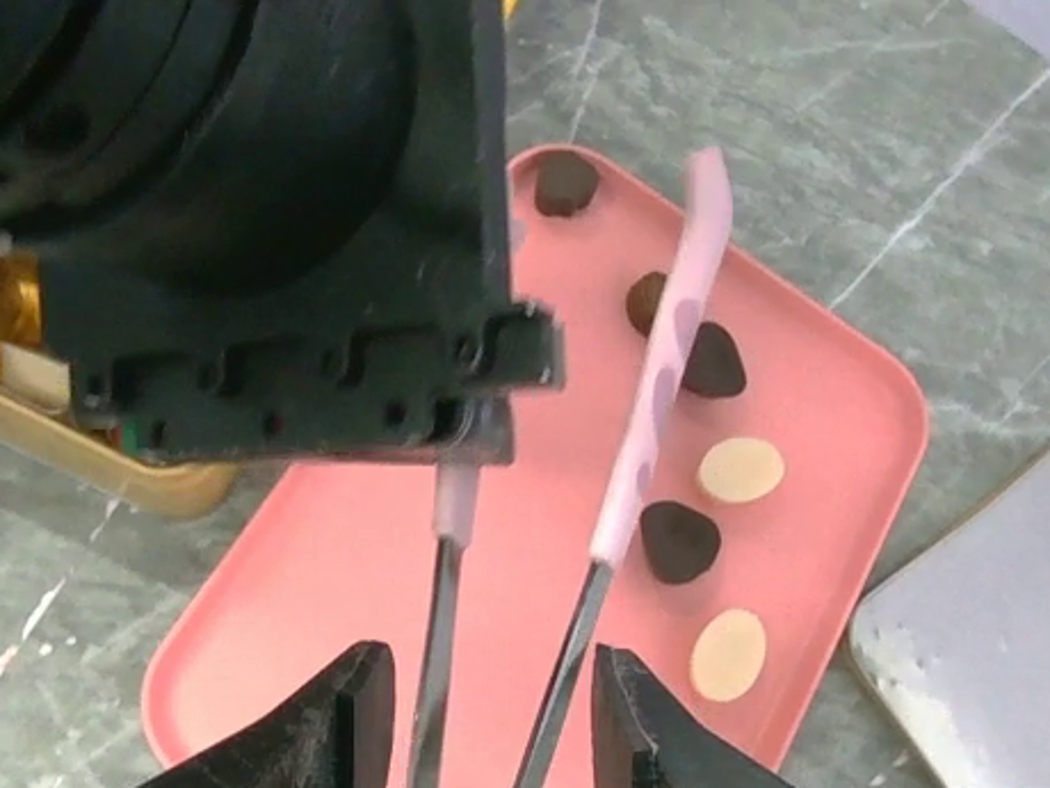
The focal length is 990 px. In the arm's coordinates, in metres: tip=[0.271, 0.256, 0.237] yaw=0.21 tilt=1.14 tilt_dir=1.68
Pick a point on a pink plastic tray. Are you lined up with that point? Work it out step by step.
Pink plastic tray: pixel (322, 581)
Where the gripper would land, going straight down: (388, 747)
Gap right in the picture: about -0.027 m
Gap up in the picture: about 0.061 m
Picture right, in the arm's axes = (cos(yaw), sin(yaw)) = (cos(0.21), sin(0.21)) = (0.978, 0.208)
Picture up, in the arm's axes = (-sin(yaw), cos(yaw)) = (-0.208, 0.978)
Move = gap right * picture right + gap up * picture up = -0.027 * (0.978, 0.208) + 0.061 * (-0.208, 0.978) = (-0.039, 0.054) m
Goal = tip + move = (0.271, 0.256) + (-0.039, 0.054) = (0.232, 0.310) m
Length of the move = sqrt((-0.039)^2 + 0.054^2) = 0.067 m
Lined up (within 0.02 m)? 0.067 >= 0.02, so no
